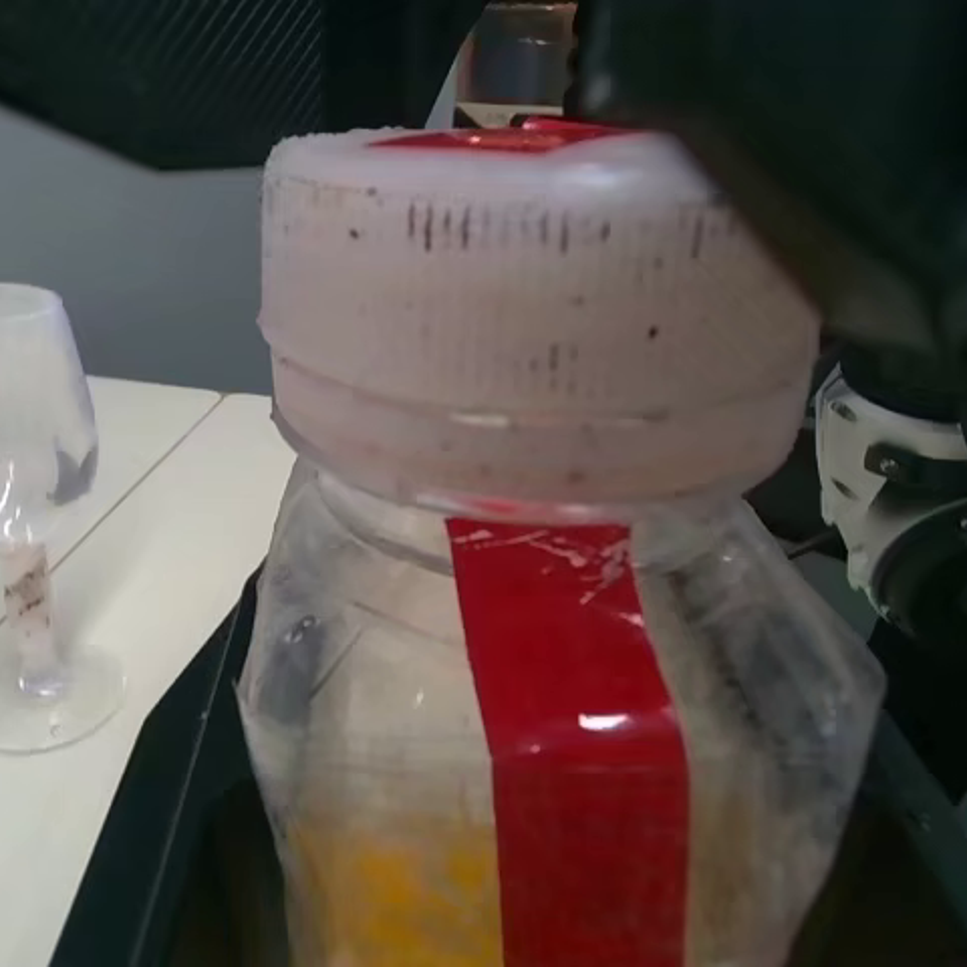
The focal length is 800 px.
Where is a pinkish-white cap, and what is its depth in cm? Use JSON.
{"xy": [534, 321], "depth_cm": 6.1}
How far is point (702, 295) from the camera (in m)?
0.063
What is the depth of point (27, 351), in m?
0.248
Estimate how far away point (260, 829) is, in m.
0.061
